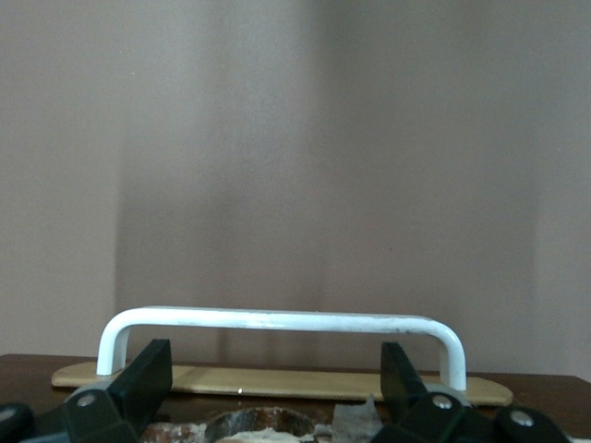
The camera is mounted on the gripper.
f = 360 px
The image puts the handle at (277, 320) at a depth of 16.9 cm.
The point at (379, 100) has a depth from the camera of 29.3 cm.
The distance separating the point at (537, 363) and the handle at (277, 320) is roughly 24.9 cm.
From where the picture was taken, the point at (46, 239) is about 30.2 cm away.
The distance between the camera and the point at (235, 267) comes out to 29.8 cm.
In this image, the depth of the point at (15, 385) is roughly 18.2 cm.
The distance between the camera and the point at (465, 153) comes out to 29.1 cm.
